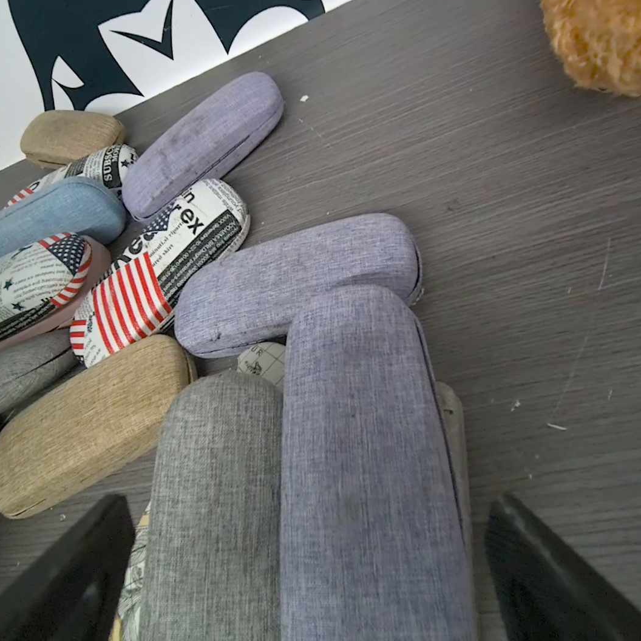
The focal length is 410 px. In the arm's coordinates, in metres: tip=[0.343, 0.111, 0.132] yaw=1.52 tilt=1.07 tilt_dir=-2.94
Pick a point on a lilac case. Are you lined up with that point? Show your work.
Lilac case: at (358, 448)
Going straight down, the gripper lands at: (383, 523)
Gap right in the image ~ -0.007 m
Gap up in the image ~ 0.023 m
Image right, in the arm's axes = (cos(yaw), sin(yaw)) = (cos(1.52), sin(1.52)) = (0.051, 0.999)
Image up, in the arm's axes = (-sin(yaw), cos(yaw)) = (-0.999, 0.051)
Move = gap right * image right + gap up * image up = -0.007 * (0.051, 0.999) + 0.023 * (-0.999, 0.051) = (-0.023, -0.006) m
New position = tip + move = (0.343, 0.111) + (-0.023, -0.006) = (0.320, 0.105) m
Distance to move = sqrt((-0.023)**2 + (-0.006)**2) = 0.024 m
Lined up (within 0.02 m)? 0.024 >= 0.02, so no
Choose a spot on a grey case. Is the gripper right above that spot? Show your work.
Grey case: at (220, 479)
Going straight down, the gripper lands at: (383, 523)
Gap right in the image ~ -0.064 m
Gap up in the image ~ 0.015 m
Image right, in the arm's axes = (cos(yaw), sin(yaw)) = (cos(1.52), sin(1.52)) = (0.051, 0.999)
Image up, in the arm's axes = (-sin(yaw), cos(yaw)) = (-0.999, 0.051)
Move = gap right * image right + gap up * image up = -0.064 * (0.051, 0.999) + 0.015 * (-0.999, 0.051) = (-0.018, -0.063) m
New position = tip + move = (0.343, 0.111) + (-0.018, -0.063) = (0.325, 0.048) m
Distance to move = sqrt((-0.018)**2 + (-0.063)**2) = 0.066 m
Lined up (within 0.02 m)? 0.066 >= 0.02, so no
